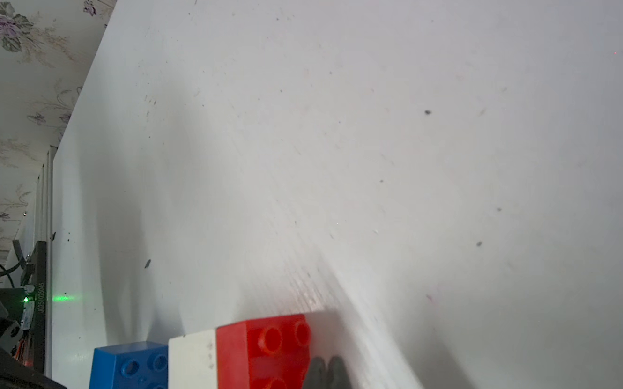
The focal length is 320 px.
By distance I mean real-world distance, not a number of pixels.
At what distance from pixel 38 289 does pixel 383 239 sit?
514mm

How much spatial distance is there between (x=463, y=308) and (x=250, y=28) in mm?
190

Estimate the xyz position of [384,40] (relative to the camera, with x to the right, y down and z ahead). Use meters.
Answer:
(0.031, -0.060, 0.131)

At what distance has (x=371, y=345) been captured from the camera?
0.369 feet

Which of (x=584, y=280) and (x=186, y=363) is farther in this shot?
(x=186, y=363)

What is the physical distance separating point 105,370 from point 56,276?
30.9 cm

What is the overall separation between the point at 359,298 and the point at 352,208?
0.107 feet

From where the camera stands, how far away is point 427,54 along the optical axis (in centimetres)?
11.7

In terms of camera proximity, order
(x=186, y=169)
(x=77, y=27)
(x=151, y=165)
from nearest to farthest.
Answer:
(x=186, y=169) < (x=151, y=165) < (x=77, y=27)

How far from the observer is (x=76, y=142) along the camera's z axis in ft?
1.562

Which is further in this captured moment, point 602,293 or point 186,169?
point 186,169

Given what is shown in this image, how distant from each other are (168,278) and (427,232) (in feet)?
0.580

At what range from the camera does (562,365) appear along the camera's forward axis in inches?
3.08

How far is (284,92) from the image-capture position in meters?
0.168

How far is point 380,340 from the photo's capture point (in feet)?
0.363

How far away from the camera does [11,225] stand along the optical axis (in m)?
0.683

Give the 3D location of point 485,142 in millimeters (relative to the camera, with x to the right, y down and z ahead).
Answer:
(55, -15, 99)

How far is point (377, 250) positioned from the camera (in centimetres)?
11.7

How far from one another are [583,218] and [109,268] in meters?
0.334

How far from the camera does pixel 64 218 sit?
1.430 ft

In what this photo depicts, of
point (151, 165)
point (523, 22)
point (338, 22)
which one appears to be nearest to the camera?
point (523, 22)

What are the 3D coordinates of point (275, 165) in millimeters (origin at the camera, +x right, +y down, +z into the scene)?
(-18, -14, 162)

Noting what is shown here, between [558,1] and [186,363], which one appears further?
[186,363]
